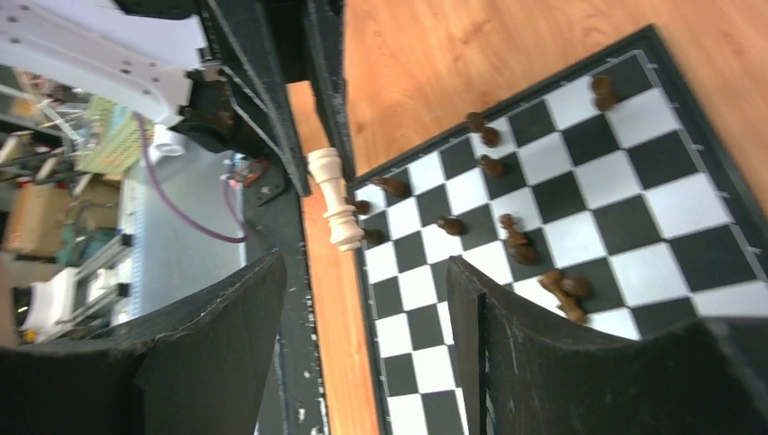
Question: So how far away from us is the board at [622, 192] in this picture? Tell me briefly.
Answer: 0.278m.

Question: Operator question: is the board at [622, 192] on the right of the gripper? Return a boolean.
Answer: true

